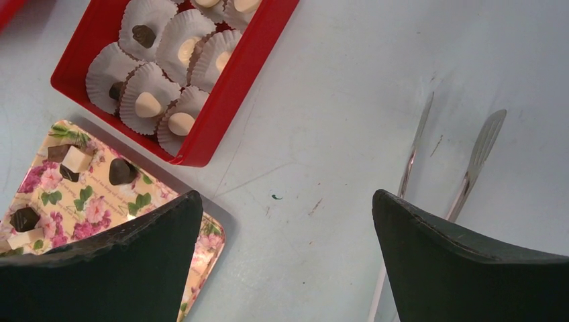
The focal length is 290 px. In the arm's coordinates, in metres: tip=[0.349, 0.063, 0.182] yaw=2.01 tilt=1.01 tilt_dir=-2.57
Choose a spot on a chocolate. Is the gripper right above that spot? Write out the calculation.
Chocolate: at (123, 172)
Going straight down, the gripper lands at: (322, 195)
Error right in the image ≈ -0.239 m
Error up in the image ≈ 0.028 m
Image right, in the arm's axes = (cos(yaw), sin(yaw)) = (cos(2.01), sin(2.01)) = (-0.425, 0.905)
Image up, in the arm's axes = (-sin(yaw), cos(yaw)) = (-0.905, -0.425)
Move = error right × image right + error up × image up = -0.239 × (-0.425, 0.905) + 0.028 × (-0.905, -0.425) = (0.076, -0.228) m
Target = tip + move = (0.349, 0.063) + (0.076, -0.228) = (0.425, -0.165) m
Distance to move = √(0.076² + (-0.228)²) = 0.240 m
Lined up (within 0.02 m)? 0.240 ≥ 0.02, so no
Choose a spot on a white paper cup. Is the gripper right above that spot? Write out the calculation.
White paper cup: at (147, 80)
Going straight down, the gripper lands at: (322, 195)
Error right in the image ≈ -0.212 m
Error up in the image ≈ 0.143 m
Image right, in the arm's axes = (cos(yaw), sin(yaw)) = (cos(2.01), sin(2.01)) = (-0.425, 0.905)
Image up, in the arm's axes = (-sin(yaw), cos(yaw)) = (-0.905, -0.425)
Move = error right × image right + error up × image up = -0.212 × (-0.425, 0.905) + 0.143 × (-0.905, -0.425) = (-0.039, -0.253) m
Target = tip + move = (0.349, 0.063) + (-0.039, -0.253) = (0.310, -0.190) m
Distance to move = √((-0.039)² + (-0.253)²) = 0.256 m
Lined up (within 0.02 m)? 0.256 ≥ 0.02, so no
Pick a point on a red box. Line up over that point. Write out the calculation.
Red box: at (95, 33)
Going straight down, the gripper lands at: (322, 195)
Error right in the image ≈ -0.270 m
Error up in the image ≈ 0.200 m
Image right, in the arm's axes = (cos(yaw), sin(yaw)) = (cos(2.01), sin(2.01)) = (-0.425, 0.905)
Image up, in the arm's axes = (-sin(yaw), cos(yaw)) = (-0.905, -0.425)
Move = error right × image right + error up × image up = -0.270 × (-0.425, 0.905) + 0.200 × (-0.905, -0.425) = (-0.066, -0.329) m
Target = tip + move = (0.349, 0.063) + (-0.066, -0.329) = (0.283, -0.266) m
Distance to move = √((-0.066)² + (-0.329)²) = 0.336 m
Lined up before the move (within 0.02 m)? 0.336 ≥ 0.02, so no
